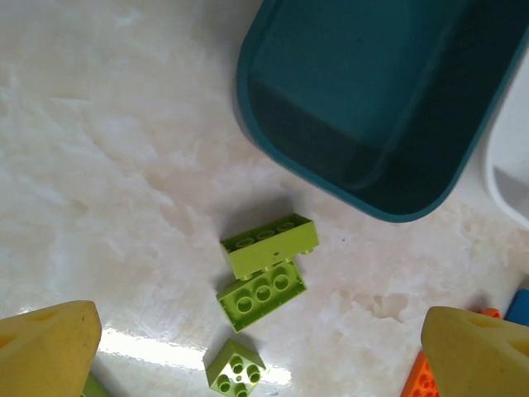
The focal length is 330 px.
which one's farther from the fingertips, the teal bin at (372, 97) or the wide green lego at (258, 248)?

the teal bin

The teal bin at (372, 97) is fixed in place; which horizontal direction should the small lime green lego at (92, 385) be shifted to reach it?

right

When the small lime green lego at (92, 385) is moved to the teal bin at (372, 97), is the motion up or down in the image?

up

